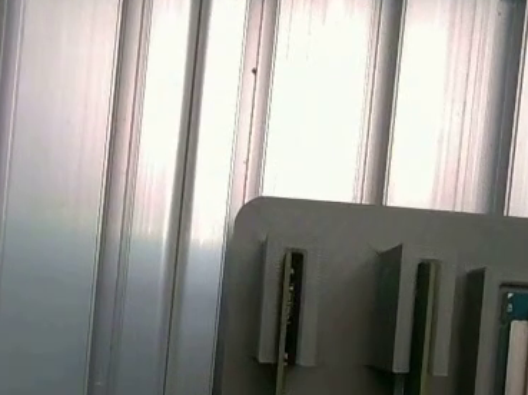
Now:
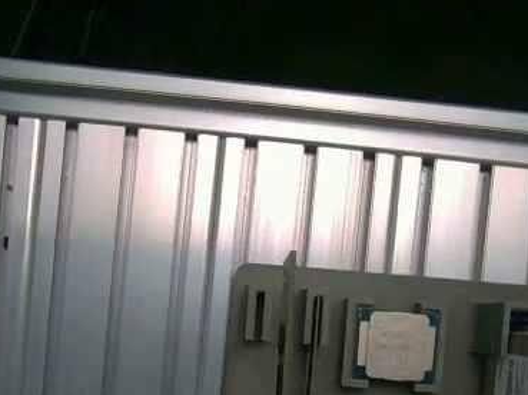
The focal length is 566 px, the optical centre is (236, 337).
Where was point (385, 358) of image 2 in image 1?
out of view
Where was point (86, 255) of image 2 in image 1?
out of view
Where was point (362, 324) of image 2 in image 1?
[516, 326]
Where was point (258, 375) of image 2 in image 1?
out of view
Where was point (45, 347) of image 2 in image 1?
out of view
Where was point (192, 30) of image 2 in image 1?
out of view
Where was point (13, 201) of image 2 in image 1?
out of view
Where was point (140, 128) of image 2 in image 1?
out of view
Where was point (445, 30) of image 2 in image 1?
out of view
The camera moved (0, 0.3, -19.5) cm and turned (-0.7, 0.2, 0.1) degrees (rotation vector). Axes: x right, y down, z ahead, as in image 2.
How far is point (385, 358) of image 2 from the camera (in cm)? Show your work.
In image 1: out of view, so can't triangulate
Estimated depth ≈ 35.7 cm
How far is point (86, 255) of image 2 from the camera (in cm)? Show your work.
In image 1: out of view, so can't triangulate
Estimated depth ≈ 37.3 cm
